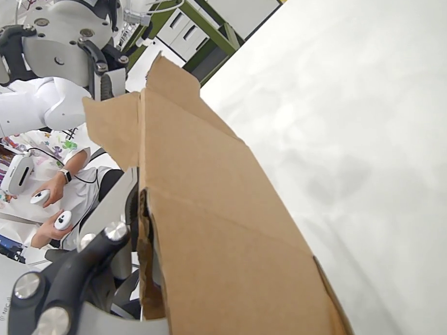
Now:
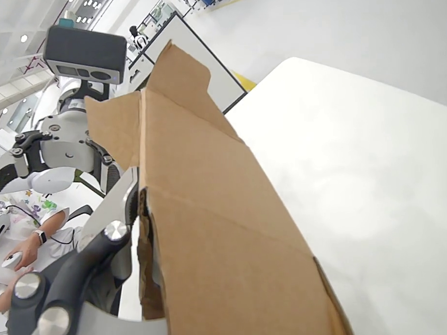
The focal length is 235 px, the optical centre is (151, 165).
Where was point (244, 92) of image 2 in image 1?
[279, 3]
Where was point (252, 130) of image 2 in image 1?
[300, 38]
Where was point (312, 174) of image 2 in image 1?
[387, 86]
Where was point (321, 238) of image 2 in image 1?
[399, 167]
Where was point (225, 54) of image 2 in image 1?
out of view
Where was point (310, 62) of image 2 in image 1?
out of view
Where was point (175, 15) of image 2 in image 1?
out of view
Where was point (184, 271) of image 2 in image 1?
on the gripper
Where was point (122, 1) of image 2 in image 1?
out of view
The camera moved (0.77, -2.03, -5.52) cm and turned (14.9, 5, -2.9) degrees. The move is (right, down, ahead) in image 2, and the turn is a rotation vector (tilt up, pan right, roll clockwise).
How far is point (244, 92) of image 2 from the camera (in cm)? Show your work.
Match in image 1: (279, 3)
Lens distortion: too large to triangulate
Depth by eye: about 142.9 cm
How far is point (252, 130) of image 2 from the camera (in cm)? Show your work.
Match in image 1: (300, 38)
Lens distortion: too large to triangulate
Depth by eye: about 47.8 cm
